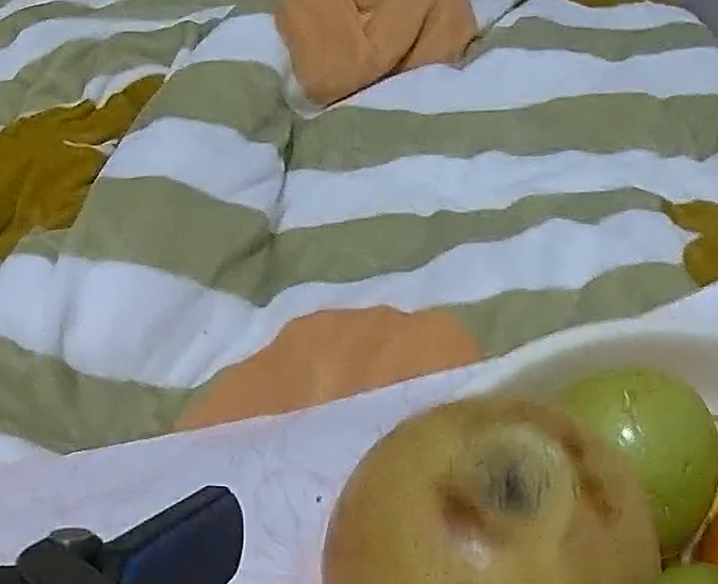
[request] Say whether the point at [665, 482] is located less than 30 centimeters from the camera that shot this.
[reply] Yep
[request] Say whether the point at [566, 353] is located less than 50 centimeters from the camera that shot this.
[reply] Yep
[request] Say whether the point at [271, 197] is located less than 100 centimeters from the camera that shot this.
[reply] Yep
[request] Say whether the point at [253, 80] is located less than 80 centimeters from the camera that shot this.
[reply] Yep
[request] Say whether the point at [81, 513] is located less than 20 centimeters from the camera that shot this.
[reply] Nope
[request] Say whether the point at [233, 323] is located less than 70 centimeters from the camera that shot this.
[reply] Yep
